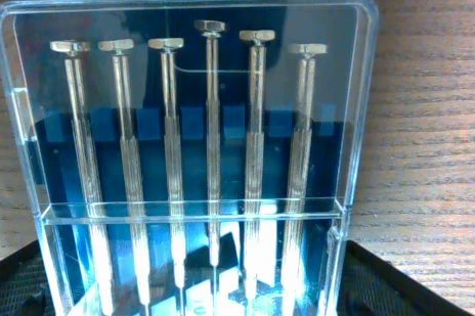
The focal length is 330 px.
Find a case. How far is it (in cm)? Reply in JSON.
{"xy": [187, 97], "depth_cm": 7.3}
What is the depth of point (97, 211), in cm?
8.0
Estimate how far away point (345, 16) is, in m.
0.069
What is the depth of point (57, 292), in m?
0.084
